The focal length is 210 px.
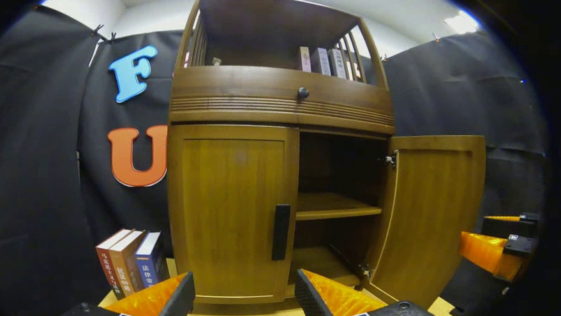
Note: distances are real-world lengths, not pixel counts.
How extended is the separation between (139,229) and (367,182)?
95.3 centimetres

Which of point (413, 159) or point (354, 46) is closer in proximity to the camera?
point (413, 159)

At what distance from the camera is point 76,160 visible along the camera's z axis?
543mm

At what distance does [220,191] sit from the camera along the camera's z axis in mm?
387

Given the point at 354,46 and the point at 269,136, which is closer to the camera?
the point at 269,136

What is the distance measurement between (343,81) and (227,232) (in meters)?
0.485

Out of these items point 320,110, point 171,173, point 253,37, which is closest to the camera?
point 171,173

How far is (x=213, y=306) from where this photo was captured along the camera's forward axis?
42.6 centimetres

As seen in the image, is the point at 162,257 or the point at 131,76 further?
the point at 131,76

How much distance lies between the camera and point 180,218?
364 mm

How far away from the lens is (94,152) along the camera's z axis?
644 millimetres

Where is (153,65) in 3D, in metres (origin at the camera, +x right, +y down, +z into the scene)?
(-0.582, -0.547, 0.762)

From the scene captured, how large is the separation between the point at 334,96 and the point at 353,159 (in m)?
0.301

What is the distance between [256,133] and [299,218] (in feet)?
0.734

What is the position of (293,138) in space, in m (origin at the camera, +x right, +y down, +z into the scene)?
(0.027, -0.046, 0.427)

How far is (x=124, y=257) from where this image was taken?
31.1cm

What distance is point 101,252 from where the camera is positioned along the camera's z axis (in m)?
0.284

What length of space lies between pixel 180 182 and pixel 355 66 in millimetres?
717

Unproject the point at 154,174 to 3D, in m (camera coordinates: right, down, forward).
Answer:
(-0.534, 0.066, 0.746)

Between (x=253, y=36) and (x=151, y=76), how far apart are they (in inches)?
20.03

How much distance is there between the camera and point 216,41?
71.7cm

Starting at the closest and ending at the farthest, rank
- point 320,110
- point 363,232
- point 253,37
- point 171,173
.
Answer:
point 171,173, point 320,110, point 363,232, point 253,37

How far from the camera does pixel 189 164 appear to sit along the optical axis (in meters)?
0.371
